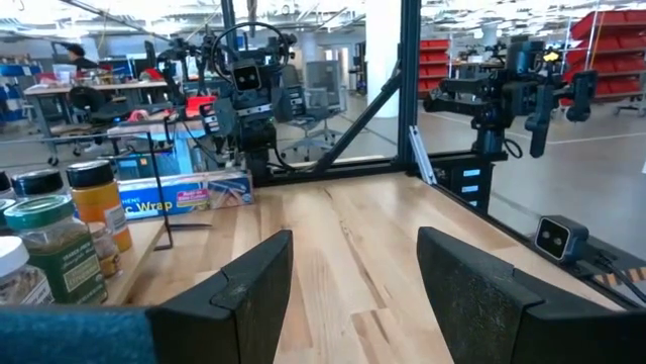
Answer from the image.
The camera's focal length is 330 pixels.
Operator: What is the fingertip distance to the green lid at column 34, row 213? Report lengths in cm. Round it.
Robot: 28 cm
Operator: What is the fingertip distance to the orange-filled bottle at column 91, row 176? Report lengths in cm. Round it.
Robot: 38 cm
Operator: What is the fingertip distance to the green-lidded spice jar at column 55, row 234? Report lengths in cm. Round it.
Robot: 28 cm
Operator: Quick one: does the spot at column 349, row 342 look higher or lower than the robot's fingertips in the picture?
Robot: lower
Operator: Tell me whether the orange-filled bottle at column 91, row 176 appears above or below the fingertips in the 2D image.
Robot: above
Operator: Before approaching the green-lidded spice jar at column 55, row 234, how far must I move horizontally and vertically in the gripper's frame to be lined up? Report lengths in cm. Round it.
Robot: left by 23 cm, down by 7 cm
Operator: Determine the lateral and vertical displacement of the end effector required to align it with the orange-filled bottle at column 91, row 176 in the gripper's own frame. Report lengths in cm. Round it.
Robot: left by 28 cm, down by 6 cm
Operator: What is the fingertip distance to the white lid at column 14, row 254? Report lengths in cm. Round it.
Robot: 22 cm
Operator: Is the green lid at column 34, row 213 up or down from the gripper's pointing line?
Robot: down
